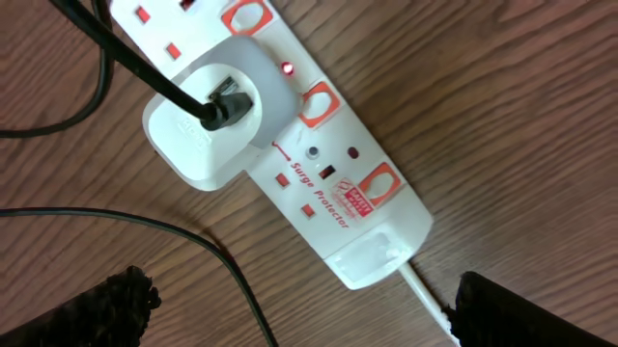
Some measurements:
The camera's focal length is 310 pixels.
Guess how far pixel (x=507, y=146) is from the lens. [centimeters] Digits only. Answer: 18.0
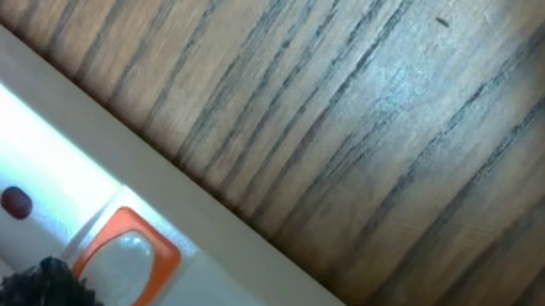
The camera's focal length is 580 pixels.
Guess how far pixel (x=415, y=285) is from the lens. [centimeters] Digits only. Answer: 11.2
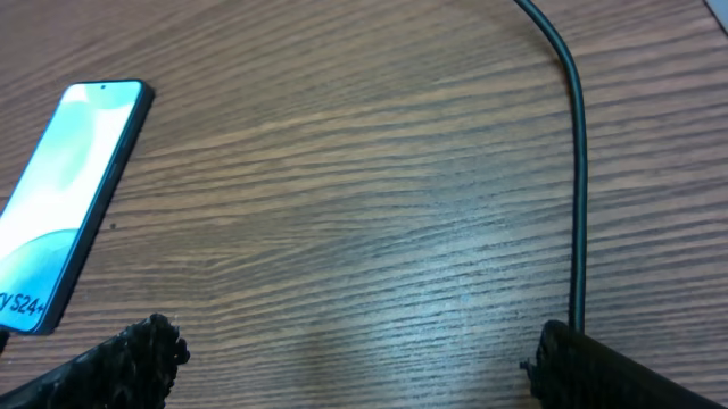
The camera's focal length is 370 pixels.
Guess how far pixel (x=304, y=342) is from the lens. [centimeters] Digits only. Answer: 15.5
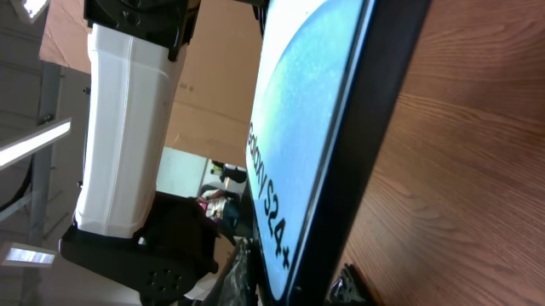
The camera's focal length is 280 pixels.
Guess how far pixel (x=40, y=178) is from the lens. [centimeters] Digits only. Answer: 338.7
